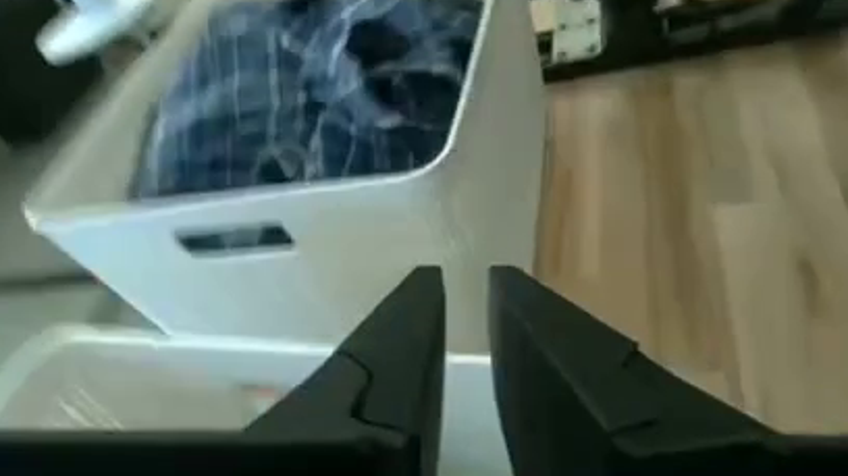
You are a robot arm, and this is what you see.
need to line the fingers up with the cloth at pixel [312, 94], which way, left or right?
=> Left
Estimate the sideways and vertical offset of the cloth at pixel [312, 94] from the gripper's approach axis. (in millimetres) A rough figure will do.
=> 75 mm to the left, then 39 mm down
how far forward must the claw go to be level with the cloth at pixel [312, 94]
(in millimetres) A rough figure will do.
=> 326 mm
